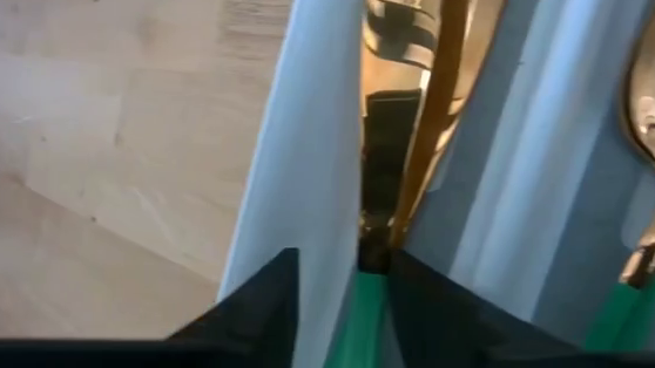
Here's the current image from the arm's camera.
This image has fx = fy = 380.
> Which is at a greater distance from the camera, the surface at (132, 313) or the surface at (551, 283)?
the surface at (132, 313)
> Is the surface at (261, 15) more than 0.3 meters from where the picture was taken? True or false?
false
> Distance of the surface at (301, 113) from the lens?
~0.105 meters
